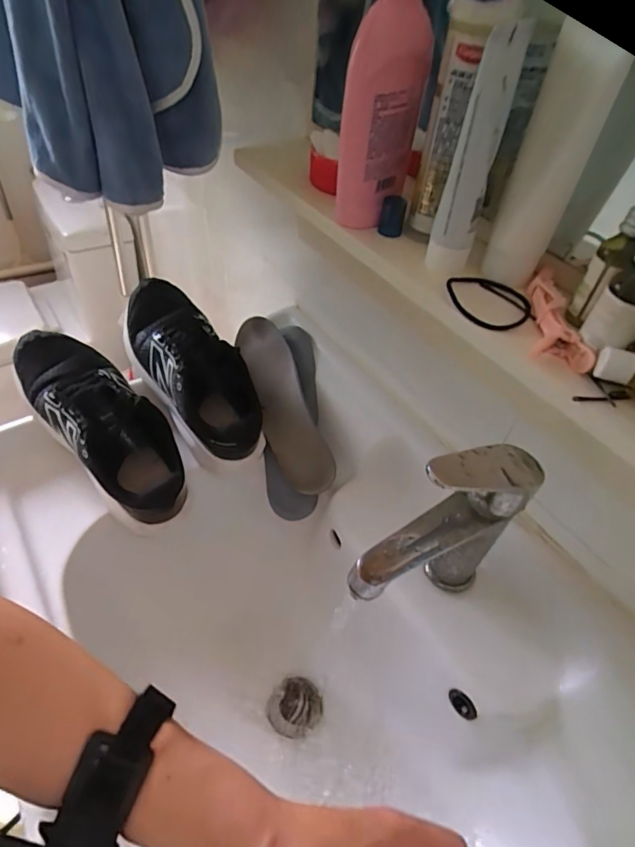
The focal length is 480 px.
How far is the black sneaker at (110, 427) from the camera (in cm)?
52.9
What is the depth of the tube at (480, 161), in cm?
32.6
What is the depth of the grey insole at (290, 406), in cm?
62.0
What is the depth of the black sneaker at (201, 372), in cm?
58.4
